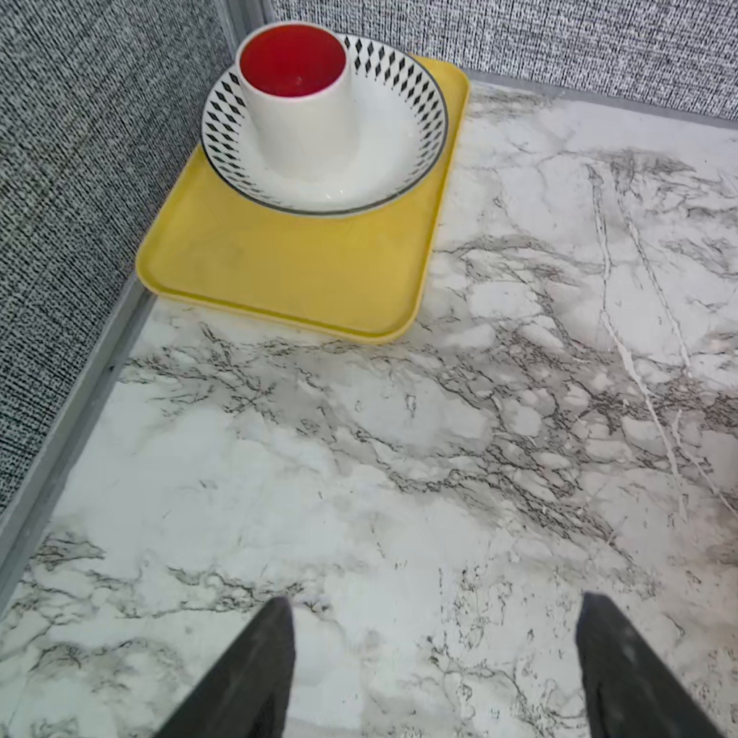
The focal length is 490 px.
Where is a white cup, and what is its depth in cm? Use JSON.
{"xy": [296, 88], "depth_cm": 37.1}
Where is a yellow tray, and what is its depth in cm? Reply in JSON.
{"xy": [330, 275], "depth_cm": 38.0}
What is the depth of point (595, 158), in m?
0.46
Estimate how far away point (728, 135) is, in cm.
48.0
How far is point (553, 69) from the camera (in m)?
0.51
